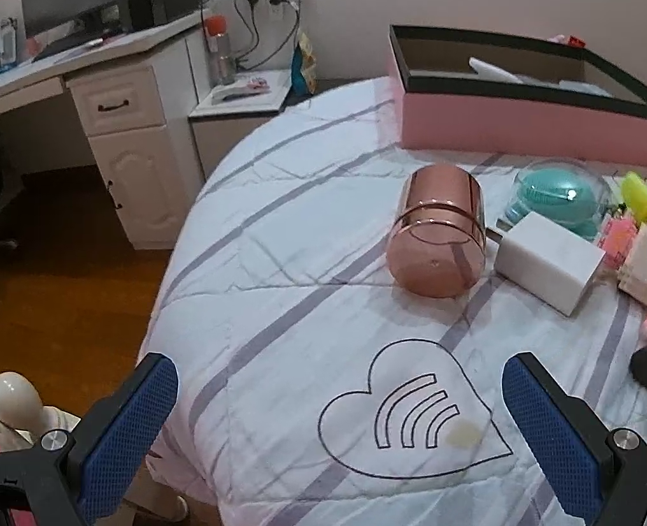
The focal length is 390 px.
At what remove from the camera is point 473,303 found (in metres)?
0.17

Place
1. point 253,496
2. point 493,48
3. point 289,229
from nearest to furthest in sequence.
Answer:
point 253,496, point 289,229, point 493,48

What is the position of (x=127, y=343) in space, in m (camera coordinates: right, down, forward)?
(-0.575, 0.240, 1.034)

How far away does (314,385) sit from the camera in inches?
5.76

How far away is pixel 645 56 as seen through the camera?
1063 mm

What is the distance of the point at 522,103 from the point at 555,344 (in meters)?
0.19

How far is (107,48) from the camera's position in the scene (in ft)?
2.65

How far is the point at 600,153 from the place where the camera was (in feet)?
0.86

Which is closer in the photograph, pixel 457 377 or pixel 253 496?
pixel 253 496

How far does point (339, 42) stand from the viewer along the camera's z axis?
1257mm

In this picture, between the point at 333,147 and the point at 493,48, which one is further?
the point at 493,48

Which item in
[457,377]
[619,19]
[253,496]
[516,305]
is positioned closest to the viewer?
[253,496]

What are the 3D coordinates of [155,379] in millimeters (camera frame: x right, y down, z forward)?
(-45, 31, 95)

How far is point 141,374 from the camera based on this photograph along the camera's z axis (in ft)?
0.30

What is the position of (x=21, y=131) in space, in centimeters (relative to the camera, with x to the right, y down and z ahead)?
(-168.7, -69.6, 161.3)

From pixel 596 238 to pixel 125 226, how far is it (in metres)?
1.35

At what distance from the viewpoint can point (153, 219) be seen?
1211 mm

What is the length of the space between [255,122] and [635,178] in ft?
3.48

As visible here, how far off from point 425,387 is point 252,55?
1439mm

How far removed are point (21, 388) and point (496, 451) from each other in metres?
0.44

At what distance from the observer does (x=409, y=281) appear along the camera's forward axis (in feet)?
0.58

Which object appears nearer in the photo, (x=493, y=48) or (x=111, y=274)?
(x=493, y=48)

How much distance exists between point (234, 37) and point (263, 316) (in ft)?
4.60
